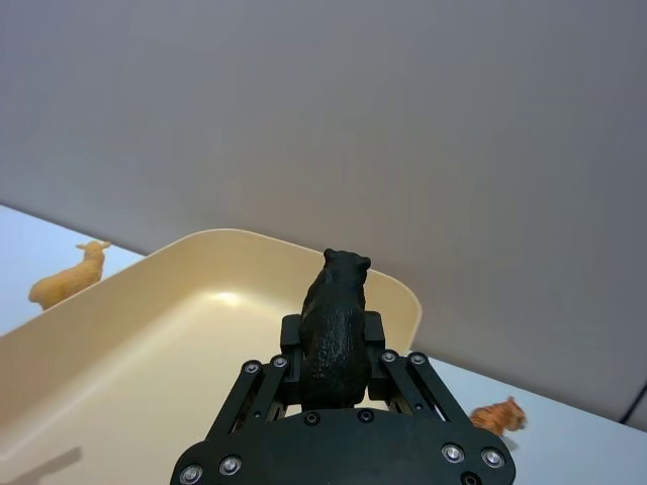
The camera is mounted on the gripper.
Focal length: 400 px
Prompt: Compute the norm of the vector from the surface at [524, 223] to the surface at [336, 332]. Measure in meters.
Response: 0.230 m

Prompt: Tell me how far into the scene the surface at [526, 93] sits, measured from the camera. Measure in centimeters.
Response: 26.8 cm

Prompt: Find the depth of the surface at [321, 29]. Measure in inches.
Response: 11.9 in

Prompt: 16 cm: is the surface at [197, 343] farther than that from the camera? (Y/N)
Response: Y

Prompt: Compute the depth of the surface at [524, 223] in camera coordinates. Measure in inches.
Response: 12.3 in

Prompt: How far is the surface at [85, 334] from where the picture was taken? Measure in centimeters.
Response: 32.2 cm

